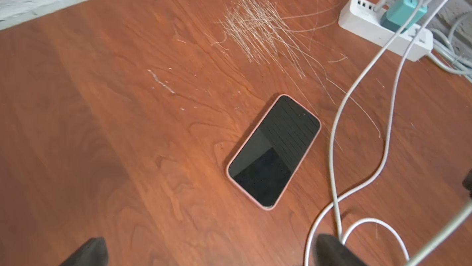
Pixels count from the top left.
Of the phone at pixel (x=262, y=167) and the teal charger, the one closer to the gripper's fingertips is the phone.
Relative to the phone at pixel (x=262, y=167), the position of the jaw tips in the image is lower.
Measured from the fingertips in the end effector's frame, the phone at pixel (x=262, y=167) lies 6.5 cm right, 9.7 cm down and 16.7 cm forward.
